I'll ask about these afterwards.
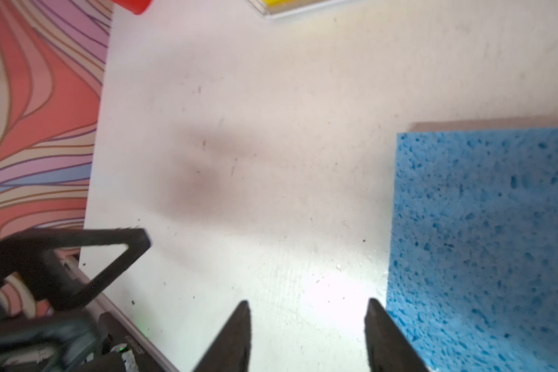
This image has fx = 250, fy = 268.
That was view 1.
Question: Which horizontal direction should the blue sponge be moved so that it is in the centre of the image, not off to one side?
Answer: Left

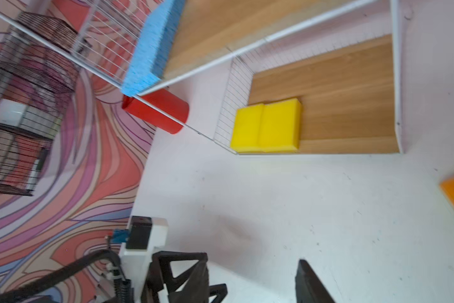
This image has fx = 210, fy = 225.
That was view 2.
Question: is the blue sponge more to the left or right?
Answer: Left

